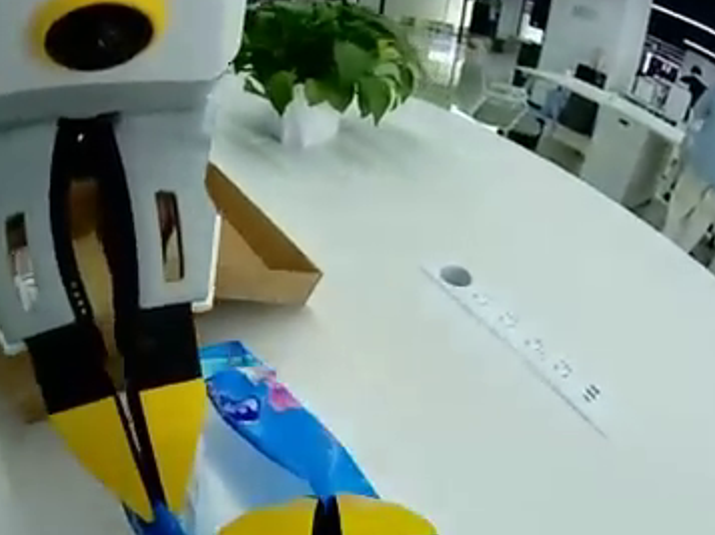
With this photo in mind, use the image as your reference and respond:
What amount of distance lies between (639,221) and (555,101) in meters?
4.07

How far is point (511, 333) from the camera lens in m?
0.43

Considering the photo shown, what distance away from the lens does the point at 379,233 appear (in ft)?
1.82

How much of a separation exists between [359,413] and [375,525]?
259mm

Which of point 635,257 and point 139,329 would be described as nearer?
point 139,329

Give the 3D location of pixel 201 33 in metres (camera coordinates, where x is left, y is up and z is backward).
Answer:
(0.032, 0.051, -0.075)

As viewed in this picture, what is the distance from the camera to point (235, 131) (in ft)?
2.74

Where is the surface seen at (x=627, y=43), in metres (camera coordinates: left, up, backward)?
(-3.381, 2.874, -3.914)

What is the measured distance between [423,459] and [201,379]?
0.795 feet

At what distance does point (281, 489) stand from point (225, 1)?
137 millimetres

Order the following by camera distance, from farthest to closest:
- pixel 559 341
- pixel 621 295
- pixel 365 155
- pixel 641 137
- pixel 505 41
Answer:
1. pixel 505 41
2. pixel 641 137
3. pixel 365 155
4. pixel 621 295
5. pixel 559 341

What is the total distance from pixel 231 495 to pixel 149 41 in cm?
13.3

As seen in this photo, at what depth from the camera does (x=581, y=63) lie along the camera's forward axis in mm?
4308

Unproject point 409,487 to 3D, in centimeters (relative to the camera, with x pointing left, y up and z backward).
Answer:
(-4.1, -16.2, -28.1)

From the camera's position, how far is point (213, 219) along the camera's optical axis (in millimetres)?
119

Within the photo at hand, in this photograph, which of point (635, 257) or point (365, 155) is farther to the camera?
point (365, 155)

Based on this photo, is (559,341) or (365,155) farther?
(365,155)

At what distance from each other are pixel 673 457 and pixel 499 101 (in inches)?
110.17

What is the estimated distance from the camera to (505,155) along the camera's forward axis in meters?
0.91

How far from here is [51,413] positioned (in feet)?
0.28

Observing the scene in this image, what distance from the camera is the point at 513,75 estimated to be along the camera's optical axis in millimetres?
4704

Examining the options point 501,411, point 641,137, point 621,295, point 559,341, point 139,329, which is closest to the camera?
point 139,329

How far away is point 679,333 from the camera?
1.549ft
